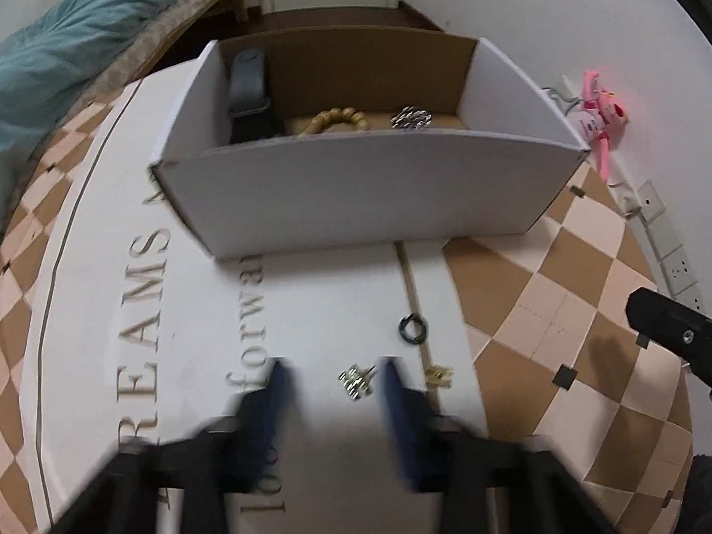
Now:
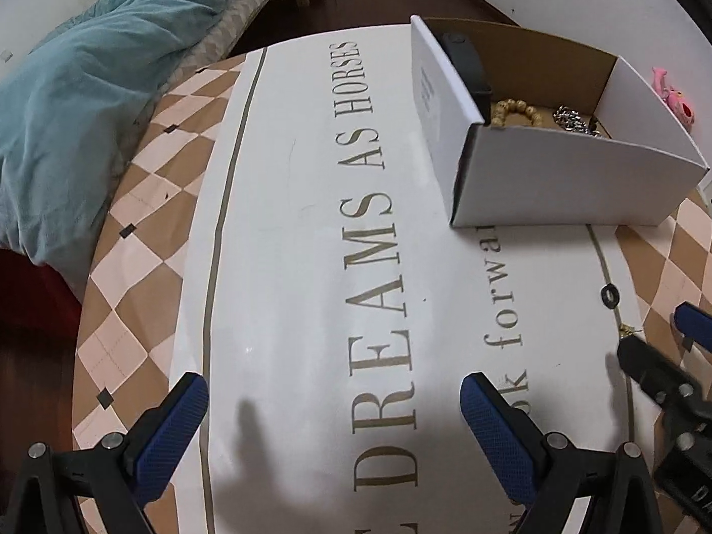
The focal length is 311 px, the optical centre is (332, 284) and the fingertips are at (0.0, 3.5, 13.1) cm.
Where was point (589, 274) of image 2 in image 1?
[384, 304]
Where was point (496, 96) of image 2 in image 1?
[315, 108]
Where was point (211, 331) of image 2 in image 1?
[42, 356]
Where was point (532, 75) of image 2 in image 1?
[369, 78]
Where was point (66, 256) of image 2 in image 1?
out of view
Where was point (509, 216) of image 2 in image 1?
[275, 242]
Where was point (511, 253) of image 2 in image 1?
[276, 284]
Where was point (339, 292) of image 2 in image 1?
[115, 325]
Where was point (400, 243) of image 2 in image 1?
[165, 279]
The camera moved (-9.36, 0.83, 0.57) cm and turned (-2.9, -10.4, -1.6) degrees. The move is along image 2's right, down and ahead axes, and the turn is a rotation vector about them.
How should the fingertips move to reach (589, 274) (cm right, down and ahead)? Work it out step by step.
In image 1: (384, 304)
Lens distortion: too large to triangulate
Depth by eye ≈ 12.8 cm
Right of the camera ≈ 14.3 cm
Down from the camera ≈ -0.5 cm
From the fingertips = (right, down, depth) − fingertips = (14.3, -0.5, 12.8) − (0.0, 3.5, 13.1) = (14.3, -4.0, -0.3) cm
Between the fingers? no
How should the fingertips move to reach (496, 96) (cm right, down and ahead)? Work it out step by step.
In image 1: (315, 108)
Lens distortion: too large to triangulate
Depth by eye ≈ 17.8 cm
Right of the camera ≈ 12.4 cm
Down from the camera ≈ -14.2 cm
From the fingertips = (right, down, depth) − fingertips = (12.4, -14.2, 17.8) − (0.0, 3.5, 13.1) = (12.4, -17.7, 4.7) cm
Between the fingers? no
